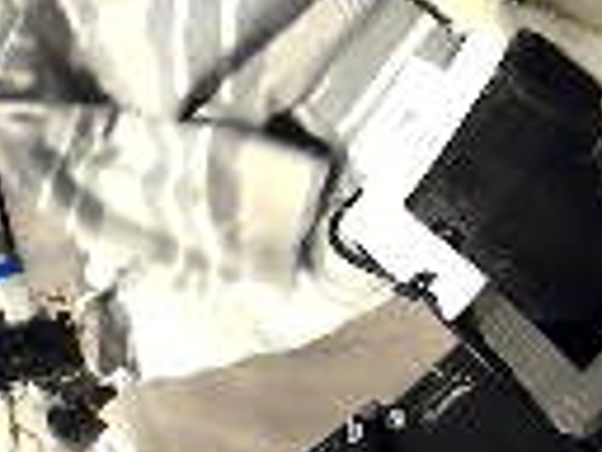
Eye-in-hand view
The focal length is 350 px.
Of the pair pixel (x=176, y=416) and pixel (x=87, y=444), the one farther out is pixel (x=176, y=416).
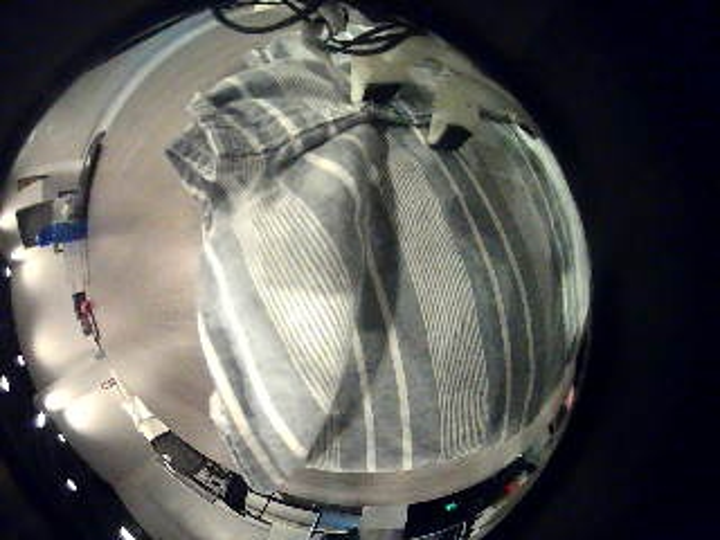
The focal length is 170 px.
Of the pair pixel (x=151, y=363) and pixel (x=160, y=190), the one farther out is pixel (x=151, y=363).
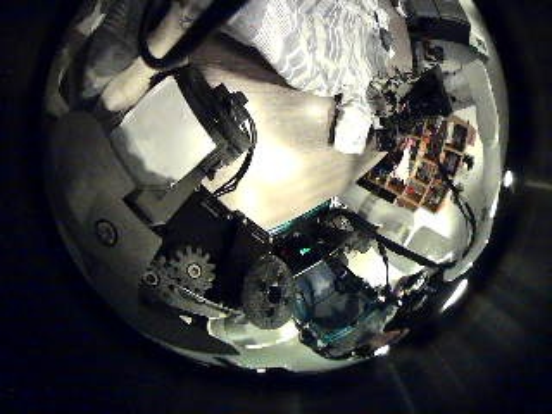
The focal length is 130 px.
Of the pair pixel (x=316, y=156) and pixel (x=345, y=80), the one farther out is pixel (x=316, y=156).
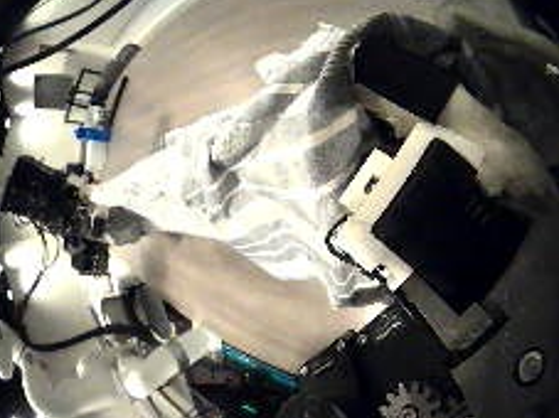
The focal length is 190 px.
Of the pair pixel (x=153, y=320) and pixel (x=190, y=124), the one farther out is pixel (x=153, y=320).
